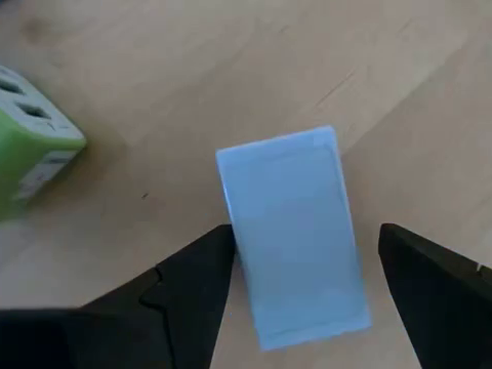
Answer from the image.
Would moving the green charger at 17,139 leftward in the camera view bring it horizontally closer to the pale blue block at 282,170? no
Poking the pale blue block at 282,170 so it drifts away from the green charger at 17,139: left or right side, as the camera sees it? left
